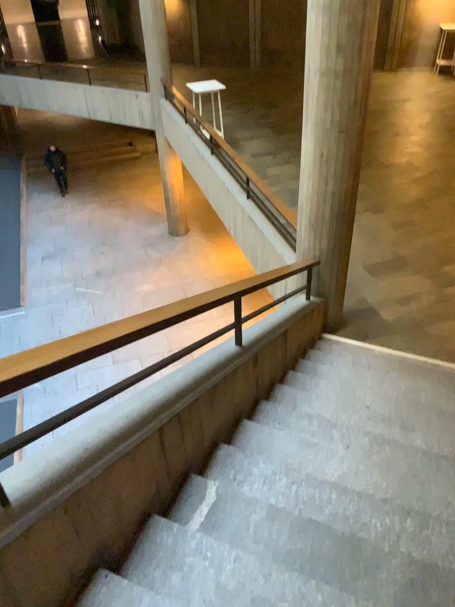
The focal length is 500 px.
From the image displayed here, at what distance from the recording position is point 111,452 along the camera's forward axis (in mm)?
1765

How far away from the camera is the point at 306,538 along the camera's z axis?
2104mm

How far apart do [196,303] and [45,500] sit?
114 centimetres

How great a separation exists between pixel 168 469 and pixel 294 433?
1.00 metres

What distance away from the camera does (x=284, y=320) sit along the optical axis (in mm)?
3883

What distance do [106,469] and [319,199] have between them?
3.43m

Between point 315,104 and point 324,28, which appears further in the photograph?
point 315,104

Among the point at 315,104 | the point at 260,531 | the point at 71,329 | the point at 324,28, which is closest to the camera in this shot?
the point at 71,329

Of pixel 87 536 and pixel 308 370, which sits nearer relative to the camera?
pixel 87 536

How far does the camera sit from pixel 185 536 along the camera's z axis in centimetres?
201

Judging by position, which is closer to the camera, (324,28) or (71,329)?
(71,329)

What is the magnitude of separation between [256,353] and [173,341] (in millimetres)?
1060

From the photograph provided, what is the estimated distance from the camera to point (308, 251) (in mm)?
4762

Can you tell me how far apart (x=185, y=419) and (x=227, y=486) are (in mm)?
389

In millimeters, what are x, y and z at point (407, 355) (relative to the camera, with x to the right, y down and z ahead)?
(1726, 559, 4793)

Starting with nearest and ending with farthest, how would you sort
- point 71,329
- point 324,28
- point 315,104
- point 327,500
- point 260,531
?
point 71,329, point 260,531, point 327,500, point 324,28, point 315,104

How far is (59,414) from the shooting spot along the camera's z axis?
64.7 inches

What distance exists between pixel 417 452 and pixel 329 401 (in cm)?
73

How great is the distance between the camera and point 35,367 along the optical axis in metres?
1.39

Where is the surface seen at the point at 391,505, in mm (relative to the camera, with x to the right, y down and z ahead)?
(797, 1007, 2436)

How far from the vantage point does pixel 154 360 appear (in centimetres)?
212

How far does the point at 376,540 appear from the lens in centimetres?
217

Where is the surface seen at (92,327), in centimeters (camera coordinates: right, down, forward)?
(-45, 10, 170)
